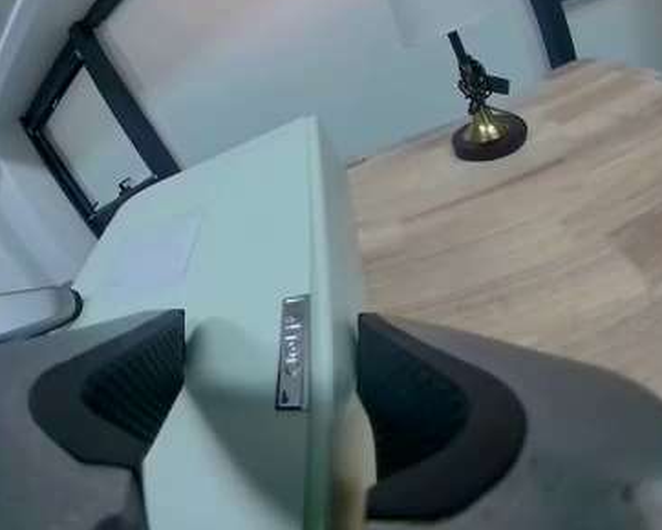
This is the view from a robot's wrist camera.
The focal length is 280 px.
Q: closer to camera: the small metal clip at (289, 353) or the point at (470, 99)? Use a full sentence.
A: In the depth comparison of the small metal clip at (289, 353) and the point at (470, 99), the closer one is the small metal clip at (289, 353).
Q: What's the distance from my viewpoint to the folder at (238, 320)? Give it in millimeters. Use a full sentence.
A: In camera coordinates, the folder at (238, 320) has a depth of 103mm.
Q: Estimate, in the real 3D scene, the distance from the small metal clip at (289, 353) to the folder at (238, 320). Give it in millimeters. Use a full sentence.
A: A string stretched from the small metal clip at (289, 353) to the folder at (238, 320) would measure 25mm.
